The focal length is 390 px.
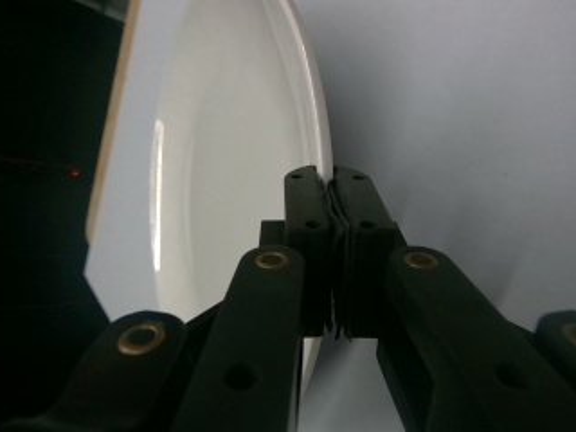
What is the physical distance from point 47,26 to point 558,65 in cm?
165.0

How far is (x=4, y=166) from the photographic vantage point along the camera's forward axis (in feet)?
4.876

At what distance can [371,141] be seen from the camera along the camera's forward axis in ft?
0.483

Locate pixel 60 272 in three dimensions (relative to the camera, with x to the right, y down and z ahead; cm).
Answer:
(-84.2, 21.0, 146.3)

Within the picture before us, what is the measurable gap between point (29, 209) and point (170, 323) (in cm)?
168.9

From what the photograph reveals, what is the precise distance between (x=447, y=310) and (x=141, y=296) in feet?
0.924

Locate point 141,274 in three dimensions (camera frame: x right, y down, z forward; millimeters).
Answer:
(-114, 45, 307)

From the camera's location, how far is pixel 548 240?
0.331ft

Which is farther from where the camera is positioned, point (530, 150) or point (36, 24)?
point (36, 24)

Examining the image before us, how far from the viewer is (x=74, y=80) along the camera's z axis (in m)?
1.481

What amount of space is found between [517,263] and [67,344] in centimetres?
158.6

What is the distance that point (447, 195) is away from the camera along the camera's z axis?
123 mm

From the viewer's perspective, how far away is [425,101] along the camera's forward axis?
0.131m

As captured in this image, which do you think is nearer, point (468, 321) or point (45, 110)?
point (468, 321)

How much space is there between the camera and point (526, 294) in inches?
4.08

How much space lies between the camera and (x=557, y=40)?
0.337 ft

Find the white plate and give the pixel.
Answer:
(215, 180)

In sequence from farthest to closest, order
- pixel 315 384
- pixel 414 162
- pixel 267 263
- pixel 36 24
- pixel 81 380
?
1. pixel 36 24
2. pixel 315 384
3. pixel 414 162
4. pixel 267 263
5. pixel 81 380
